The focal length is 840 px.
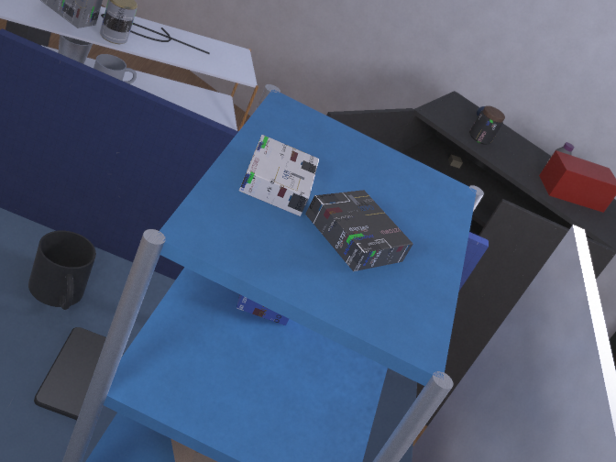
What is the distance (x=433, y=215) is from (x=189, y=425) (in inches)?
14.80

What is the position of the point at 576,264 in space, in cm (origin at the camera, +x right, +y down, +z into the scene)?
(39.3, 4.9, 122.7)

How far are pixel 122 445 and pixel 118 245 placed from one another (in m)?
0.520

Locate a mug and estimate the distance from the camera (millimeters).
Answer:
[59,279], 1282 millimeters

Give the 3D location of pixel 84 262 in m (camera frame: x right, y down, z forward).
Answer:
(-0.356, 0.050, 1.352)

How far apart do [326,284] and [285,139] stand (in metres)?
0.254

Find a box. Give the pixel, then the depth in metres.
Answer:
(280, 175), 0.904 metres

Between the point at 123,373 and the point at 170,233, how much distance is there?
8.93 inches

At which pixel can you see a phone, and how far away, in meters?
[71,373], 1.220 meters

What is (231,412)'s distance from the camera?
965 mm

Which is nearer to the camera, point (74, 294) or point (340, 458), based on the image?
point (340, 458)

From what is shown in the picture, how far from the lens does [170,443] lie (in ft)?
3.877

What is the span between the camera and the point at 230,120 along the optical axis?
2.467m

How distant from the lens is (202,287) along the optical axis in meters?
1.108

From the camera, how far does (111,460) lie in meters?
1.125

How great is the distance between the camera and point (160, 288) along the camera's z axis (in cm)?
143.7

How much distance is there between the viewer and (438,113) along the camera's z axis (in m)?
2.576

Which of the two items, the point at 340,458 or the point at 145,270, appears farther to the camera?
the point at 340,458

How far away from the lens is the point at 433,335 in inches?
33.00

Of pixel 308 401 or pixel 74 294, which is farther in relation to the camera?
pixel 74 294
